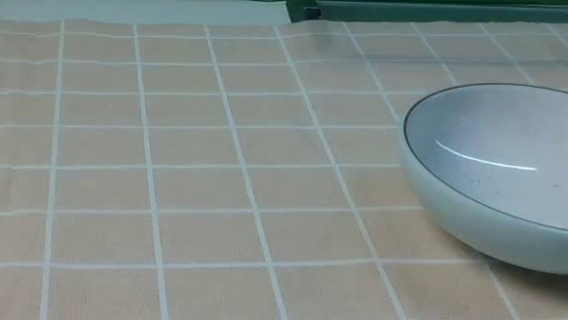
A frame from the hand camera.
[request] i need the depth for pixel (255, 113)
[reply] around 487 mm
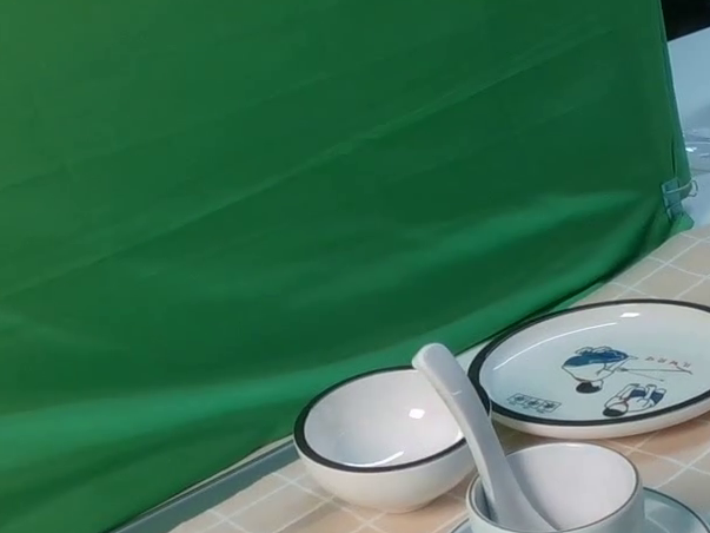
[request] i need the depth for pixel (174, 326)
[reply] around 691 mm
